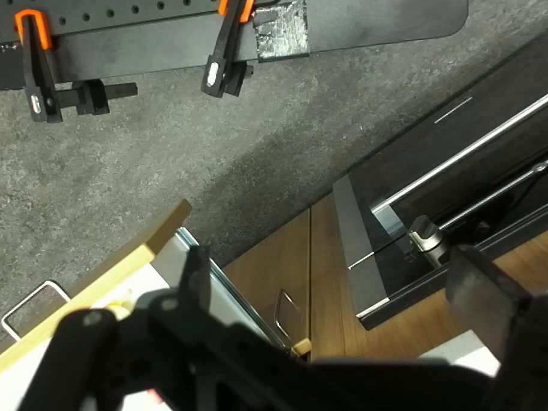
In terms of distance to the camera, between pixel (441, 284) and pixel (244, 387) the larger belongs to pixel (441, 284).
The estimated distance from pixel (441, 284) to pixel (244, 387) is 46 cm.
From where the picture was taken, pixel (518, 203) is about 53 cm away.
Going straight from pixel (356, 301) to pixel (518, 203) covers 22 cm.
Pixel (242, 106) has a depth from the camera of 120 cm.
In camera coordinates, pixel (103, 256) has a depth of 138 cm.
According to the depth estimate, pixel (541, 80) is 67 cm from the camera.
